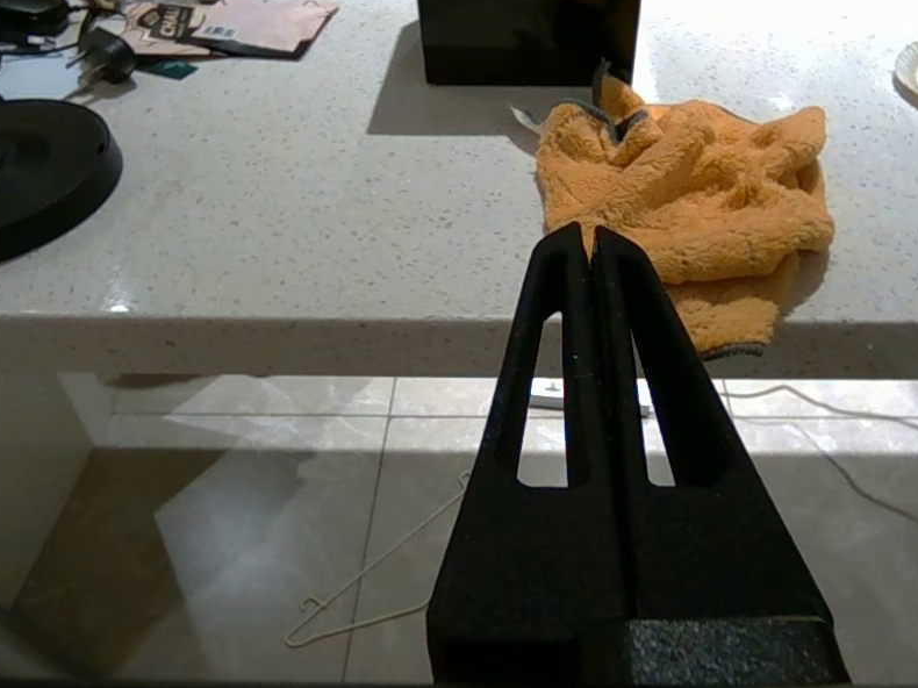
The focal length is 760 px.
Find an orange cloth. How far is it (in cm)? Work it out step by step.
Pixel: (690, 195)
Edges: (542, 199), (830, 243)
Span in the image = sqrt((830 - 542)**2 + (243 - 199)**2) = 291 px
Actual span ~ 13.7 cm
Distance = focal length * actual span / span in the image = 760 * 13.7 / 291 = 35.8 cm
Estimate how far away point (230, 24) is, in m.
0.549
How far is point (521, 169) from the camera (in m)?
0.420
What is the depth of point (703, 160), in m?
0.378
